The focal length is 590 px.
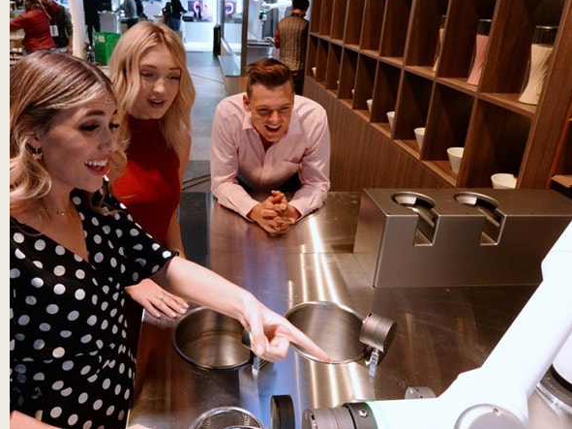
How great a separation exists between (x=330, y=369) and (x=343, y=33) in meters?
4.47

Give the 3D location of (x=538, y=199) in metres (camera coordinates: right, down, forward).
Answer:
(0.77, -0.04, 1.79)

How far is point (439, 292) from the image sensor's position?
1681mm

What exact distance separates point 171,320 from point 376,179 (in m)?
3.00

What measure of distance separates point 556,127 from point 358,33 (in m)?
3.06

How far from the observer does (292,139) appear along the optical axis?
285 centimetres

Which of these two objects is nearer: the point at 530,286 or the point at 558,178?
the point at 530,286

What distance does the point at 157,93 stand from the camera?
6.83 ft

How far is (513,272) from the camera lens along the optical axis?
5.61 ft

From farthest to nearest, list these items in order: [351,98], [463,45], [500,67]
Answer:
[351,98] > [463,45] > [500,67]

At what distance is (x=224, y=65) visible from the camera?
14.1 metres

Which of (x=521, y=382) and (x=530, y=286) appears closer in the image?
(x=521, y=382)

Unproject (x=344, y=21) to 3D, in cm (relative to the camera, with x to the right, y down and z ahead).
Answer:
(51, -167, 532)

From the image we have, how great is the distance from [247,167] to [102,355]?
1710 millimetres

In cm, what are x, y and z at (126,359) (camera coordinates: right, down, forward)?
(-36, 33, 132)

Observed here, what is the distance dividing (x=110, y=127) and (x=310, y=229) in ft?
3.35

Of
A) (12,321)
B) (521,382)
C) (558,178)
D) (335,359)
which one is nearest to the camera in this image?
(521,382)

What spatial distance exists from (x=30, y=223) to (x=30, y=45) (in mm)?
7058

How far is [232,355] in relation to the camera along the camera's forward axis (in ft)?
4.85

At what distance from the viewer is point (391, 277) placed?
5.56ft

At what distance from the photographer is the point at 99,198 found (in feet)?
4.77

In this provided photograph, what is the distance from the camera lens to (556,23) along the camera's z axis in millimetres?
2516

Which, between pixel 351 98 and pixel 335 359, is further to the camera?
pixel 351 98
